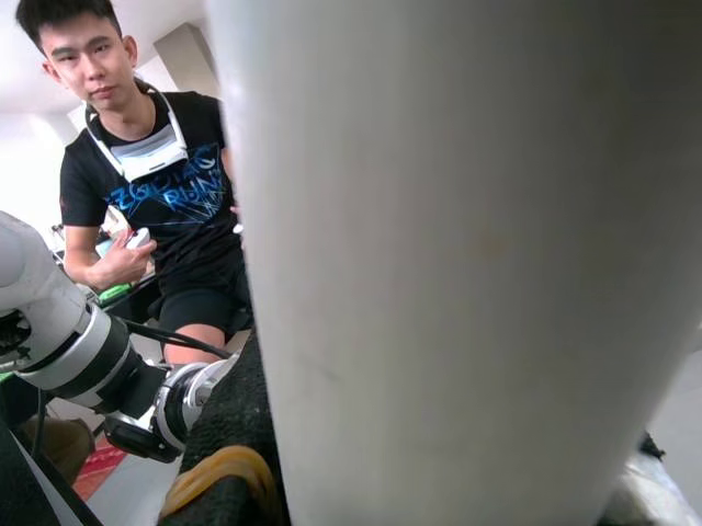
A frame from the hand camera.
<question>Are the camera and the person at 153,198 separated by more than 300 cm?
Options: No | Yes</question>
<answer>No</answer>
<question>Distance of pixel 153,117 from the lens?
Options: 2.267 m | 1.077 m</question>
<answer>1.077 m</answer>
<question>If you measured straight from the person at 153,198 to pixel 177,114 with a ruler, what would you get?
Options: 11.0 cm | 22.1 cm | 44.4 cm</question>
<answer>22.1 cm</answer>
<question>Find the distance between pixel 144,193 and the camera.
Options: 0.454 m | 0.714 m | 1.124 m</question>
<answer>1.124 m</answer>
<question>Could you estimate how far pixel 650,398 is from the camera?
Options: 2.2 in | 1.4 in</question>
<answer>2.2 in</answer>
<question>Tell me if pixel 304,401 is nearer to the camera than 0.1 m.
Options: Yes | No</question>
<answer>Yes</answer>
